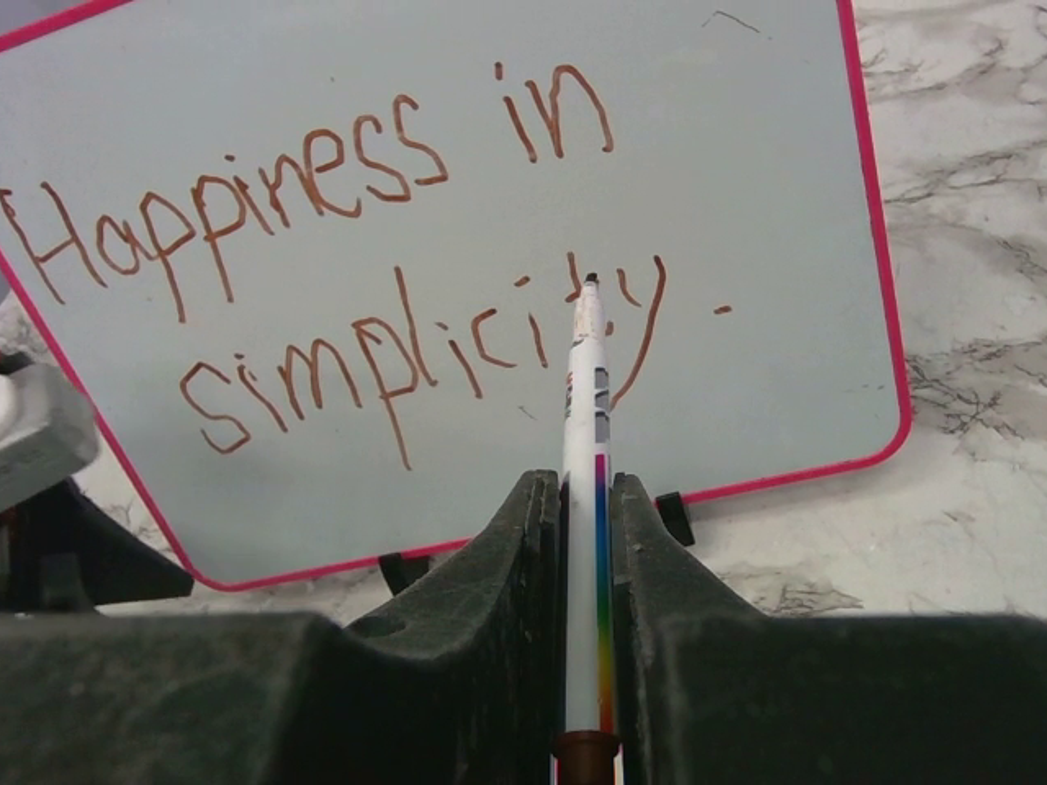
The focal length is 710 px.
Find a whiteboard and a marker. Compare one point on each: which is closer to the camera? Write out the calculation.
Whiteboard: pixel (300, 192), depth: about 32.4 cm
Marker: pixel (588, 743), depth: about 9.7 cm
Depths: 9.7 < 32.4
Closer to the camera: marker
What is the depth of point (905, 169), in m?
0.468
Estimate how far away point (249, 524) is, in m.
0.395
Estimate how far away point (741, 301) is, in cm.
34.9
